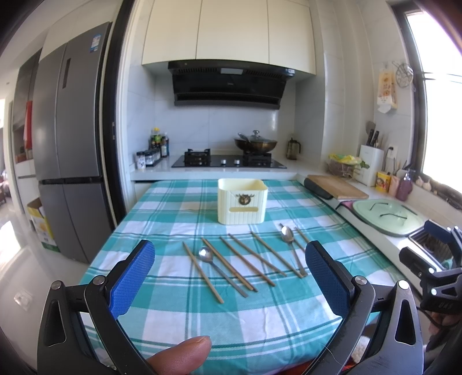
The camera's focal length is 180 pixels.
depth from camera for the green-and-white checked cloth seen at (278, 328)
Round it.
24 centimetres
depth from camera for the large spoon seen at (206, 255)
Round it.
42 centimetres
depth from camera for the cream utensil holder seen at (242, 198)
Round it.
56 centimetres
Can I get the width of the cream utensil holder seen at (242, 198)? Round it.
16 centimetres
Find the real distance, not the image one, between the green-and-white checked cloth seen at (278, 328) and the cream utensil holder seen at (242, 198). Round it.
39 centimetres
